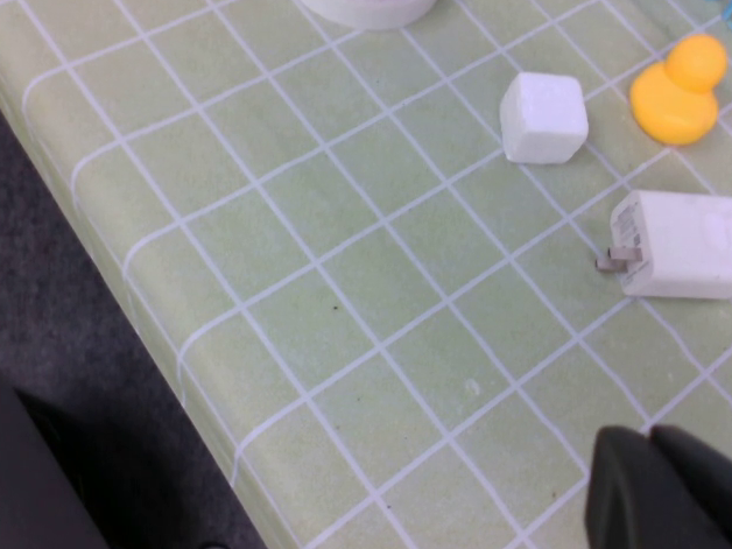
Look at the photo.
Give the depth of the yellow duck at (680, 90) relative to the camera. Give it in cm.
36.7
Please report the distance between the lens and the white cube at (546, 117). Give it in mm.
340
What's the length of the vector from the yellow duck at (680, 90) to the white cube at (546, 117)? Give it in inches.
3.2
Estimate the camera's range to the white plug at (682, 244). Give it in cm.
32.4
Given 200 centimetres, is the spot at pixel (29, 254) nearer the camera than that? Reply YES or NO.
YES
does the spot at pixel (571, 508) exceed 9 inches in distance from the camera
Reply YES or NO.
YES
